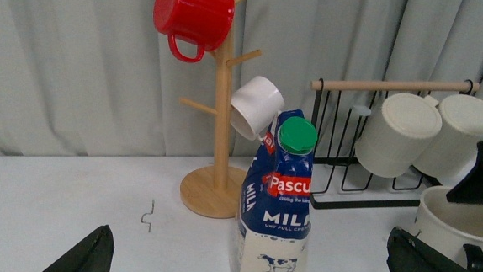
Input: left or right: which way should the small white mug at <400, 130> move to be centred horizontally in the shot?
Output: left
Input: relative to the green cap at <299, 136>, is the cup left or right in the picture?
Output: left
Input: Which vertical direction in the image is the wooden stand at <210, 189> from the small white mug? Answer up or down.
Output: down
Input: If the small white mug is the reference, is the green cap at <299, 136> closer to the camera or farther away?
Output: closer
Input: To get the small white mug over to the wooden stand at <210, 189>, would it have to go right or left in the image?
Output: left
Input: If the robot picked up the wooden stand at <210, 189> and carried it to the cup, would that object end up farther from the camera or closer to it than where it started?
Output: closer
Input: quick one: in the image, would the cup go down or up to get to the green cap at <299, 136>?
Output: down
